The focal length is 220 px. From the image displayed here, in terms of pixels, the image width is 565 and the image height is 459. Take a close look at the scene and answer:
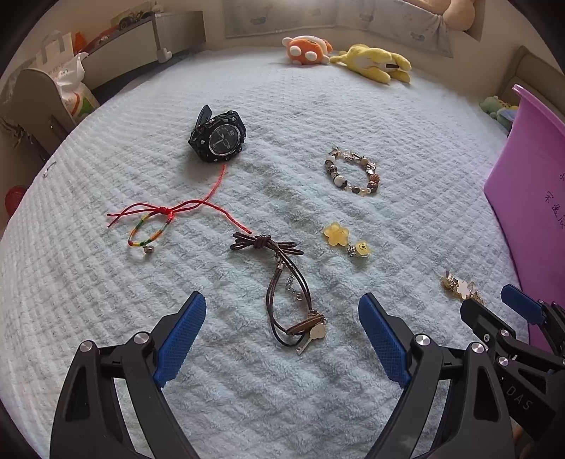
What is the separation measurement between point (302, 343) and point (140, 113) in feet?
1.66

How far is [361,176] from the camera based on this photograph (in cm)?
21.5

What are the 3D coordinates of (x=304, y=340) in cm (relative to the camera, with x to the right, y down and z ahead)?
(1.4, 6.7, 12.8)

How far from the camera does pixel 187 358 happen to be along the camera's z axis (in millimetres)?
117

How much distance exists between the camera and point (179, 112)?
0.31m

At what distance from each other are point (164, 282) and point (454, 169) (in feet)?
1.26

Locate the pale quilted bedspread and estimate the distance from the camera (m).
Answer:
(283, 406), 0.104 m

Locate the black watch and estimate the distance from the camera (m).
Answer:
(219, 139), 0.214 m

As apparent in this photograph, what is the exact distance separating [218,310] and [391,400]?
0.14 m

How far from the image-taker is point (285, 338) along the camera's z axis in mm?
129

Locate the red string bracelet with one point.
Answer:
[155,226]

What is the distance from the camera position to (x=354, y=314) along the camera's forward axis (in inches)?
5.33

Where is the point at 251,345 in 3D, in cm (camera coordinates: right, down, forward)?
(-2.0, 7.0, 12.5)

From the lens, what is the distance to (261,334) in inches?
5.09

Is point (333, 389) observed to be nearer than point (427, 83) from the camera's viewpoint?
Yes

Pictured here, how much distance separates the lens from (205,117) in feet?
0.91

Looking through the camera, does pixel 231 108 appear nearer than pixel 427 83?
Yes

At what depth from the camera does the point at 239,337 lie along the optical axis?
128 millimetres

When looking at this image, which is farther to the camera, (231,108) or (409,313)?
(231,108)

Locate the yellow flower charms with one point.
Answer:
[344,238]

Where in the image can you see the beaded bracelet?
(353, 174)

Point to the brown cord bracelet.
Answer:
(290, 304)

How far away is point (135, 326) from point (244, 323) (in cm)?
8.8
